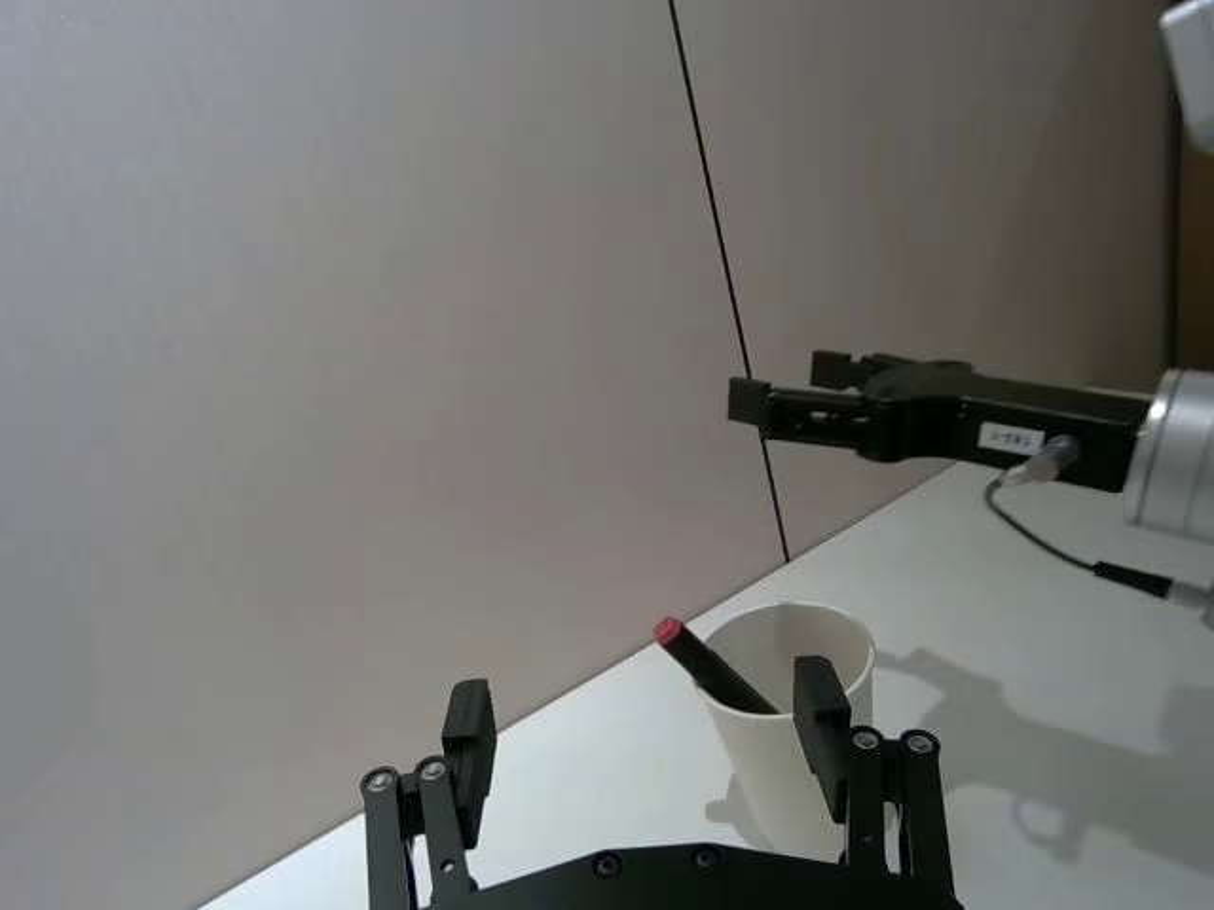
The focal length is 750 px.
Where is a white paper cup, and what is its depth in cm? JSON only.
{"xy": [761, 643], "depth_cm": 38.8}
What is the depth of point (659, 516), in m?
0.550
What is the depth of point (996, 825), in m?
0.366
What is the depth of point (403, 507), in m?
0.456
